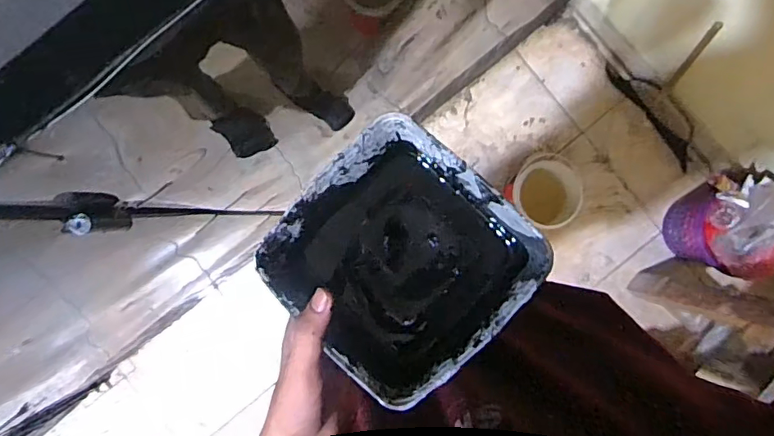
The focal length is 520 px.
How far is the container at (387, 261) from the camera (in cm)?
38.4
